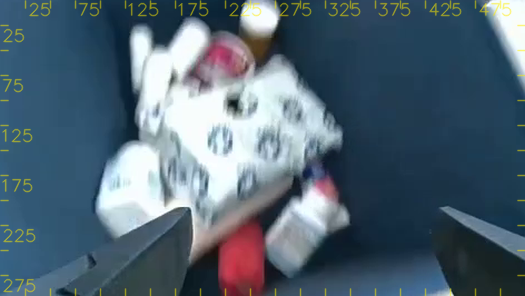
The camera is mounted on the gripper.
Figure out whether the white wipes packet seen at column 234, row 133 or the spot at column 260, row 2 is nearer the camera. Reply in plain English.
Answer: The nearer one is the white wipes packet seen at column 234, row 133.
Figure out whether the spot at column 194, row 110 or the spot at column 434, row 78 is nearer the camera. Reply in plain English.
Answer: It's the spot at column 434, row 78.
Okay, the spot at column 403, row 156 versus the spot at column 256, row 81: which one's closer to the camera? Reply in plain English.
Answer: Closer: the spot at column 403, row 156
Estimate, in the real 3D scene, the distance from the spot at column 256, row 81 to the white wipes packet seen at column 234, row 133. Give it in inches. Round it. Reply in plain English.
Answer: They're about 3 inches apart.
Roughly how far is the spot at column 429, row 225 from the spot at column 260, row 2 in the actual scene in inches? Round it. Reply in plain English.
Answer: About 13 inches.
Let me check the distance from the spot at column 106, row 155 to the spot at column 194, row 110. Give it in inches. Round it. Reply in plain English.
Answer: 3 inches or so.
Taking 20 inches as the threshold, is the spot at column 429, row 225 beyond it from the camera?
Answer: No
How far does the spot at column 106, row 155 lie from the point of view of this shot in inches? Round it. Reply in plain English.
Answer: It's roughly 12 inches from the lens.
